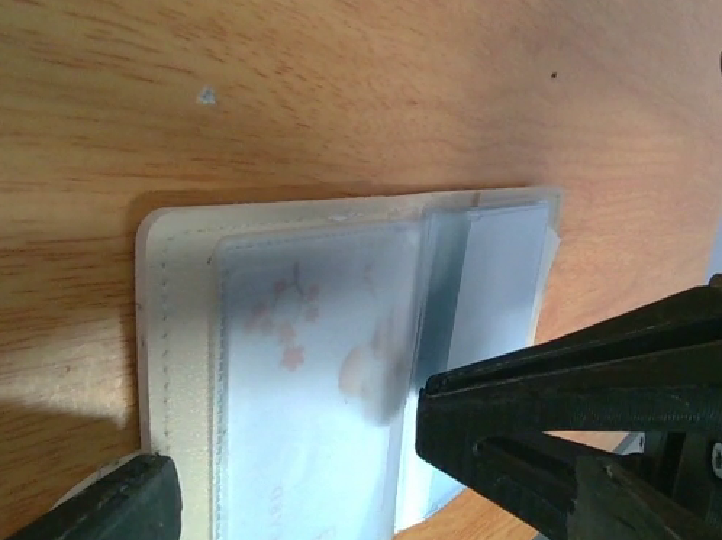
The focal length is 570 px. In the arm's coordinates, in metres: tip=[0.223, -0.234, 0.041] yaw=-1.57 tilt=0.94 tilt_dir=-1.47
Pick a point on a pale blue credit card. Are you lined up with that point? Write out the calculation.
Pale blue credit card: pixel (300, 423)
Where the gripper would land if it went straight down: (256, 427)
Error right in the image ≈ 0.011 m
Error up in the image ≈ -0.005 m
Image right, in the arm's axes = (cos(yaw), sin(yaw)) = (cos(-1.57), sin(-1.57)) = (0.001, -1.000)
Image up, in the arm's axes = (-sin(yaw), cos(yaw)) = (1.000, 0.001)
Move = error right × image right + error up × image up = 0.011 × (0.001, -1.000) + (-0.005) × (1.000, 0.001) = (-0.005, -0.011) m
New position = tip + move = (0.223, -0.234) + (-0.005, -0.011) = (0.218, -0.245) m
Length of the move = √((-0.005)² + (-0.011)²) = 0.012 m
Lined up (within 0.02 m)? 0.012 < 0.02, so yes
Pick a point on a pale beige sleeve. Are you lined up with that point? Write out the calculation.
Pale beige sleeve: pixel (177, 322)
Where the gripper would land if it went straight down: (256, 427)
Error right in the image ≈ -0.013 m
Error up in the image ≈ 0.027 m
Image right, in the arm's axes = (cos(yaw), sin(yaw)) = (cos(-1.57), sin(-1.57)) = (0.001, -1.000)
Image up, in the arm's axes = (-sin(yaw), cos(yaw)) = (1.000, 0.001)
Move = error right × image right + error up × image up = -0.013 × (0.001, -1.000) + 0.027 × (1.000, 0.001) = (0.027, 0.013) m
New position = tip + move = (0.223, -0.234) + (0.027, 0.013) = (0.250, -0.221) m
Length of the move = √(0.027² + 0.013²) = 0.030 m
Lined up (within 0.02 m)? 0.030 ≥ 0.02, so no
